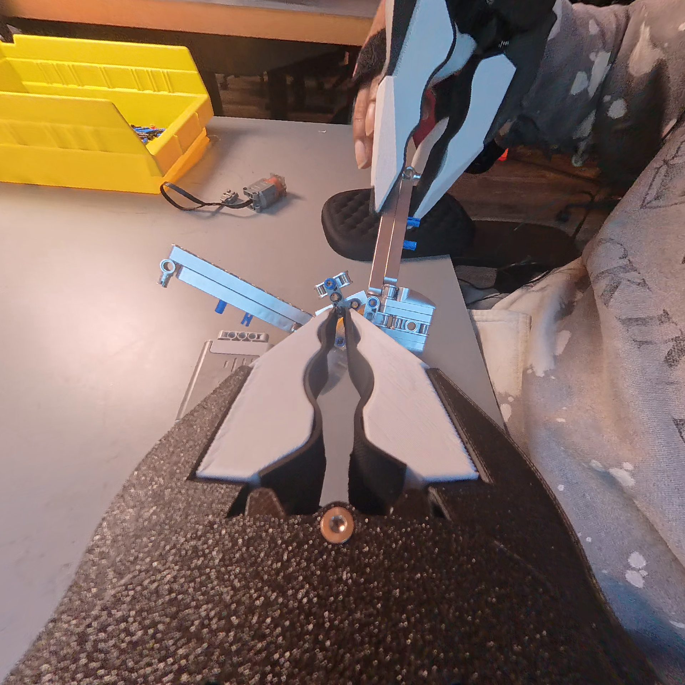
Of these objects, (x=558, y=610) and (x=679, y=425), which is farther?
(x=679, y=425)

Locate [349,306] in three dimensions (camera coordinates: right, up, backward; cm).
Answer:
(0.4, 2.0, -16.0)

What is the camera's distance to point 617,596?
0.158m

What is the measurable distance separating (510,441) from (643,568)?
16.8cm

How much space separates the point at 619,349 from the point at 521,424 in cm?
7.7

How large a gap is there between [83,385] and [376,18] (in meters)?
0.321

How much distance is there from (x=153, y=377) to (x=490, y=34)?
31.4 centimetres

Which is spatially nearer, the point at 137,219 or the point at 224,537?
the point at 224,537

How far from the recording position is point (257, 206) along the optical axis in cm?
36.5

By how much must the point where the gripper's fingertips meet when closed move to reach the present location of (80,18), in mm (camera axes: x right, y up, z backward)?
(-393, 472, -279)

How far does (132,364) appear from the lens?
238 millimetres

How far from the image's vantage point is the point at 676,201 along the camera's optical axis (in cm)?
17.3

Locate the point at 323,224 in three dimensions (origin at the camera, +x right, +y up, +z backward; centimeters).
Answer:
(-2.4, 14.5, -35.3)

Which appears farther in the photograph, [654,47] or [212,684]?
[654,47]

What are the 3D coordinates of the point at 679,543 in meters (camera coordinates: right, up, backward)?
(0.153, -0.092, -0.131)

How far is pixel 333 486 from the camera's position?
0.194 m

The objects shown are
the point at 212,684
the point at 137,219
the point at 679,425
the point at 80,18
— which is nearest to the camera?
the point at 212,684

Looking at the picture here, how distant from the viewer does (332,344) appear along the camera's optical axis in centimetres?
12.8

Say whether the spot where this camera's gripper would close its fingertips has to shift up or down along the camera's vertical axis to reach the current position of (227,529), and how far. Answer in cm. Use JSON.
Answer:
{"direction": "down", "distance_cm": 4.8}

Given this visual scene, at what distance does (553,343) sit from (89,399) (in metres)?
0.353

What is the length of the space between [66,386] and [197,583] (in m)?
0.262

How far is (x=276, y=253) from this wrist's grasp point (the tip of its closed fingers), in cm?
20.8

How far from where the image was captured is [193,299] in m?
0.281

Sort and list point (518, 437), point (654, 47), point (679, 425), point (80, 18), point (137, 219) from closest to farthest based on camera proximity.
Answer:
point (679, 425)
point (518, 437)
point (654, 47)
point (137, 219)
point (80, 18)

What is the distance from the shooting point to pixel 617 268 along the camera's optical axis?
0.618ft

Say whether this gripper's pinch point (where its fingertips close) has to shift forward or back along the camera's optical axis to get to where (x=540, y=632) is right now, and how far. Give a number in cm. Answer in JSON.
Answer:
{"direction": "back", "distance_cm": 11.2}

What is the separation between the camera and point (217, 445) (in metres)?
0.071
